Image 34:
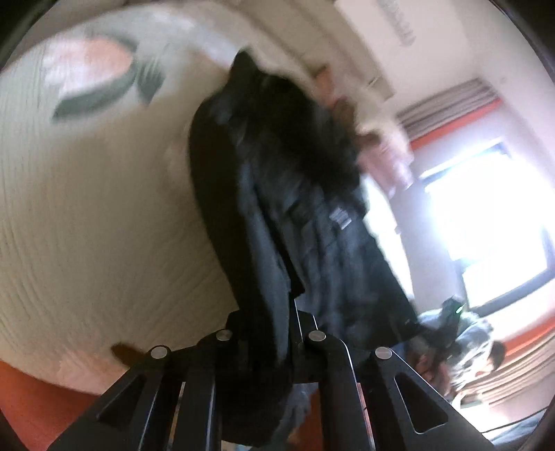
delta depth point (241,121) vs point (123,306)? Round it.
Point (241,121) sits 0.16 metres further back.
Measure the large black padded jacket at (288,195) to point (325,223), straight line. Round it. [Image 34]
Around 0.09 metres, point to point.
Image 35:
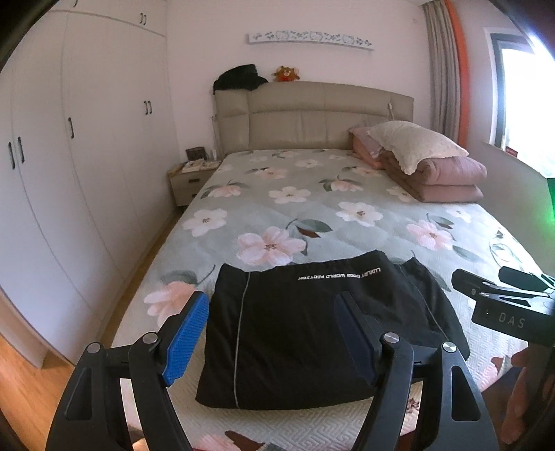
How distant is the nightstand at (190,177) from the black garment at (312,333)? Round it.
It's about 1.80 metres.
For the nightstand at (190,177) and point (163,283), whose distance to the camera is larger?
My answer is the nightstand at (190,177).
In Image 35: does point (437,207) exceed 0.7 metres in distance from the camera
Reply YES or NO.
YES.
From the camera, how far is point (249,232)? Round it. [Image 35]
0.78 metres from the camera.
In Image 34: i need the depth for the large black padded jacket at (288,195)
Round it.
Depth: 0.31 metres.
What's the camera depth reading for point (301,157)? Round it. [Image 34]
Around 0.35 metres.
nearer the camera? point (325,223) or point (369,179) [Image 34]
Point (325,223) is in front.
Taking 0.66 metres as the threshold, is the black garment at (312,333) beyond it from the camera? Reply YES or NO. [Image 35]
NO.
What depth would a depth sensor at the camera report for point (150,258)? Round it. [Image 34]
I'd say 0.15 metres.
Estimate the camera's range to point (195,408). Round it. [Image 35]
That's 0.29 metres.
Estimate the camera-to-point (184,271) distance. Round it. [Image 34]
Maybe 0.17 metres.
